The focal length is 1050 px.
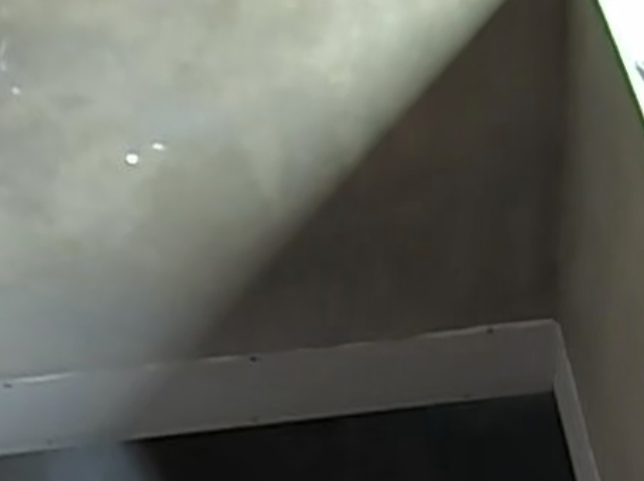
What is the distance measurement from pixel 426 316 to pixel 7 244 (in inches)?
19.02

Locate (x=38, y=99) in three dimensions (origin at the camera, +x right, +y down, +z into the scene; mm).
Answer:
(-262, -131, 1004)

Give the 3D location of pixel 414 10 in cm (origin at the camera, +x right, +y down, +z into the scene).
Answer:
(8.2, -20.6, 93.4)

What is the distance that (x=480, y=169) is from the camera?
1096 mm

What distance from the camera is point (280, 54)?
3.141 feet

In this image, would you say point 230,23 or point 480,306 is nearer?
point 230,23

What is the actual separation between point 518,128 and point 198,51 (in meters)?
0.327

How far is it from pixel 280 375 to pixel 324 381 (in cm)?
5.7

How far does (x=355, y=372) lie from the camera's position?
1.346 m

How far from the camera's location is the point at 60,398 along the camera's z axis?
4.503ft

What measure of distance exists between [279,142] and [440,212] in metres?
0.217

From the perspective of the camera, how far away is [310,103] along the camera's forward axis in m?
0.996

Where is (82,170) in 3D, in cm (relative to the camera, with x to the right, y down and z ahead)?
(-23.7, -7.0, 107.1)

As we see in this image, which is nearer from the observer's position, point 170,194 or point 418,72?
point 418,72

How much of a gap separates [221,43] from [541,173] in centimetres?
37.2

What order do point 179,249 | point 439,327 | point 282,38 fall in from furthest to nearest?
point 439,327, point 179,249, point 282,38

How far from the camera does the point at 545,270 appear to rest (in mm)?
1229

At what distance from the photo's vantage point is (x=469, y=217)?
3.795 feet

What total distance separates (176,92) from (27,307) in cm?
38.5

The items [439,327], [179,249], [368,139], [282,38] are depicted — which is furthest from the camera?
[439,327]

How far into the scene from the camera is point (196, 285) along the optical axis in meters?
1.213

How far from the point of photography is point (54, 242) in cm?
115.5

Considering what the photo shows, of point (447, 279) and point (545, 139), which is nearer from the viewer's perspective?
point (545, 139)
